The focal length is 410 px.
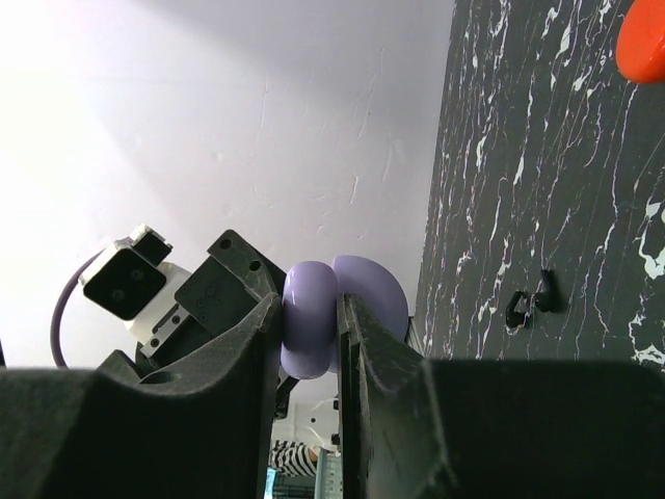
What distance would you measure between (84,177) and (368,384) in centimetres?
91.2

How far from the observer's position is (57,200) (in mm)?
827

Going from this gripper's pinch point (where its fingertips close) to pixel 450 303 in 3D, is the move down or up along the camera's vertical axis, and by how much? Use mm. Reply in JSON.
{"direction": "down", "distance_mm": 53}

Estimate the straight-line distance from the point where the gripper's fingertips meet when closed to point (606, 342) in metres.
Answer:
0.196

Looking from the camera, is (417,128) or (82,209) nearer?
(417,128)

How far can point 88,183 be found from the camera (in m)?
0.814

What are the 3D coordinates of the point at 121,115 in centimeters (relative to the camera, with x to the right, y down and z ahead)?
(-40.4, -26.1, 77.1)

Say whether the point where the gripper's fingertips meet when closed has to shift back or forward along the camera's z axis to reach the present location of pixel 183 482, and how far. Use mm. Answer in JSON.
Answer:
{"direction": "back", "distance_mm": 96}

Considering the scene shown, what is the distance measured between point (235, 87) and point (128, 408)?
79.7 centimetres

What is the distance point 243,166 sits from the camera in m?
0.794

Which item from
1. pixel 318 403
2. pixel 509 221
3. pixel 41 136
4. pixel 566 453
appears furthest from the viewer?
pixel 41 136

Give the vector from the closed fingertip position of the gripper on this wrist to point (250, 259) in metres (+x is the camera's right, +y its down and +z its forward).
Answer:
(-0.044, -0.013, 0.111)

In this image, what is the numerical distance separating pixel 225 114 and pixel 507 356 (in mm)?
640

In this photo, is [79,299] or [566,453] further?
[79,299]

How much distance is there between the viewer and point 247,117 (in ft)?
2.514

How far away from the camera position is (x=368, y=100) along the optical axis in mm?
749

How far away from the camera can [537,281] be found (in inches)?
12.89

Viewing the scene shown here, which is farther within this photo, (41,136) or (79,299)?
(79,299)

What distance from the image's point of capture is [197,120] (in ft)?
2.526

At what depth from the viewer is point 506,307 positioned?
0.386 meters

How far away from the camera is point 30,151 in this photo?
79.8cm

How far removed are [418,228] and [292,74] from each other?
0.375 metres

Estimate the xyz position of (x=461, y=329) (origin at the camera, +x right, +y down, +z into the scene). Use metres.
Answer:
(0.163, 0.095, 0.515)

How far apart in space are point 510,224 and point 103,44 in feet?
2.512

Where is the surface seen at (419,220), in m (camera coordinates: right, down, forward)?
(0.171, -0.064, 0.812)

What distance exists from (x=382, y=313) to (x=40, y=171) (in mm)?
912

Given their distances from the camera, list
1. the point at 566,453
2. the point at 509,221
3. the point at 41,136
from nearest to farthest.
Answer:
the point at 566,453 → the point at 509,221 → the point at 41,136
